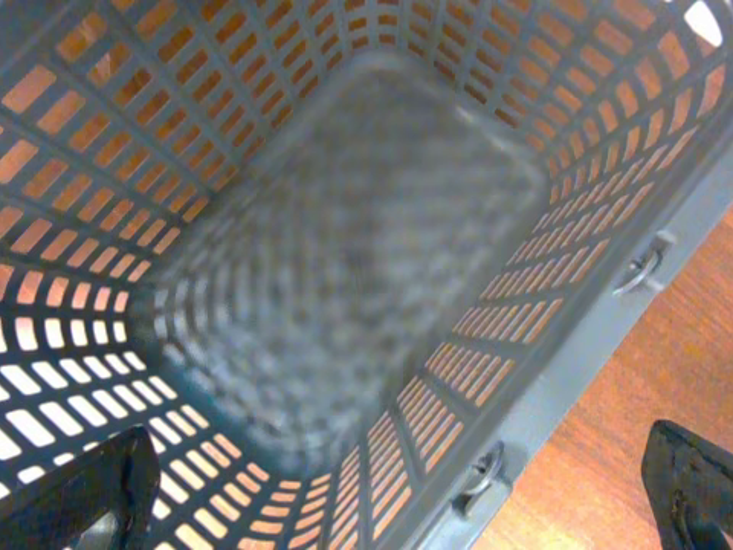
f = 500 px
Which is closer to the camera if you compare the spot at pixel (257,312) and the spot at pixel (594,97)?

Closer: the spot at pixel (594,97)

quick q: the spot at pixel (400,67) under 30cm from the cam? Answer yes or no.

no

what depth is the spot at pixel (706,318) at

It's 44.7cm away.

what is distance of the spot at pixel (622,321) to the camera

About 18.3cm from the camera.

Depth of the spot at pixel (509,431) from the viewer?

Estimated at 18.1cm.

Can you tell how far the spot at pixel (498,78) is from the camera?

It's 41.7cm away.

